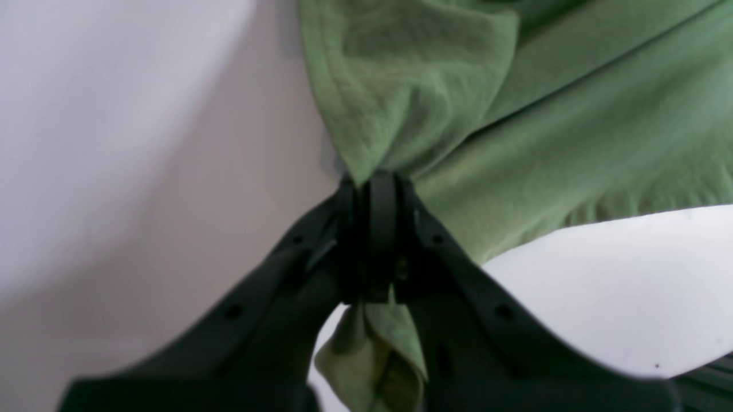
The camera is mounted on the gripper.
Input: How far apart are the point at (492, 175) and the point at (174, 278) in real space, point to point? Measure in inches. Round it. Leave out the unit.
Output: 7
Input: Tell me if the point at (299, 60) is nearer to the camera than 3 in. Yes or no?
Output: no
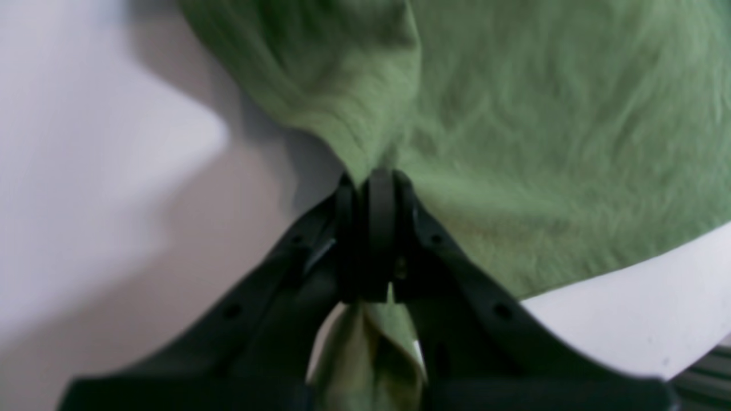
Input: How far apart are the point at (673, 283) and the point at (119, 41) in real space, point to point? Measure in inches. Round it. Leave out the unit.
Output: 13
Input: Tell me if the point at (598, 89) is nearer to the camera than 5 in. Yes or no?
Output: no
